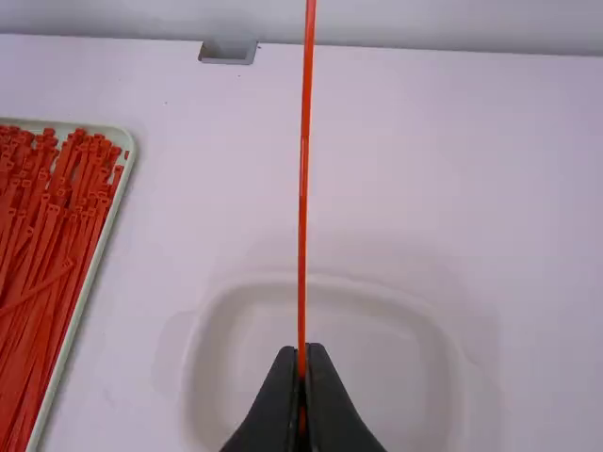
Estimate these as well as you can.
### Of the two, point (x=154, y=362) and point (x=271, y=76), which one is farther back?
point (x=271, y=76)

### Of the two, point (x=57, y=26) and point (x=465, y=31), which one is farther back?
point (x=57, y=26)

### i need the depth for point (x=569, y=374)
~268 millimeters

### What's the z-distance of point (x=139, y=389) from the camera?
~301 millimeters

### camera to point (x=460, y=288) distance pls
~298 millimeters

